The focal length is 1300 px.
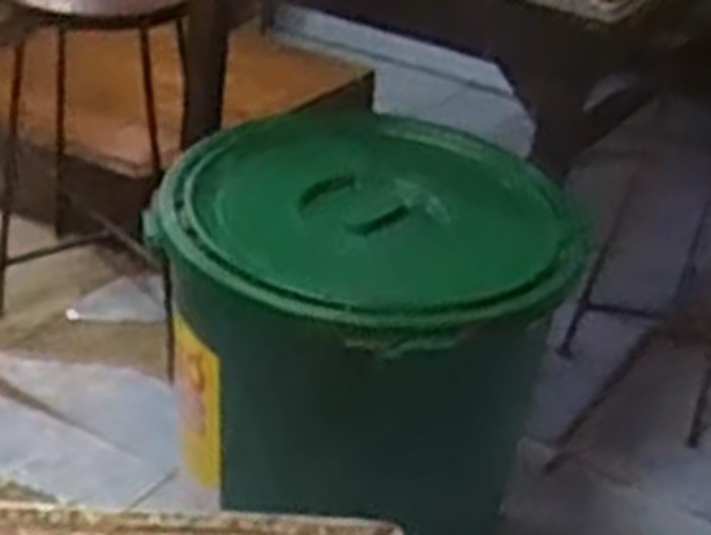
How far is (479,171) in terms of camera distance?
149.9 centimetres

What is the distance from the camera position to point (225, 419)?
53.90 inches

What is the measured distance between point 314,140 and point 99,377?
70.0 centimetres

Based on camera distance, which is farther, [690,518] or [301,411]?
[690,518]

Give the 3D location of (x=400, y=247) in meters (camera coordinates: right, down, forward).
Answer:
(0.048, -0.022, 1.389)

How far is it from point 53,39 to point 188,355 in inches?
41.51

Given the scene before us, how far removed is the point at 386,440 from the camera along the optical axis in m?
1.44

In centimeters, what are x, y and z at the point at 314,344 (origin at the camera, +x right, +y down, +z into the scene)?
(-4.1, 7.8, 133.1)

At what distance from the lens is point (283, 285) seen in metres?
1.28

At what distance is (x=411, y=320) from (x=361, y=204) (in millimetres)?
204

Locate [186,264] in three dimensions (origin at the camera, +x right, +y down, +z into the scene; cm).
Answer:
(-16.9, -0.3, 130.5)

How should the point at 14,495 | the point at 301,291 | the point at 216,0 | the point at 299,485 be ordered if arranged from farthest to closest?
the point at 216,0 > the point at 299,485 > the point at 301,291 > the point at 14,495

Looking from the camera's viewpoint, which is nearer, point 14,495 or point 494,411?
point 14,495

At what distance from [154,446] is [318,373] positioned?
660mm

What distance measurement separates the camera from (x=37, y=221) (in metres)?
2.35

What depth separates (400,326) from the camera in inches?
48.89

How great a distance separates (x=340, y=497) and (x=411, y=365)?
0.609 feet

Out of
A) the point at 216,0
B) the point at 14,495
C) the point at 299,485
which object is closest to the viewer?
the point at 14,495

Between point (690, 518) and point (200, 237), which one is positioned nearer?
point (200, 237)

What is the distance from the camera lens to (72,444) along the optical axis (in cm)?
192.7

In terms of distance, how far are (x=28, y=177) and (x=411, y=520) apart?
1181 mm

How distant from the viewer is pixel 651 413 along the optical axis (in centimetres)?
199.7

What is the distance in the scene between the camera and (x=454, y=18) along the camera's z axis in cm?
150.3
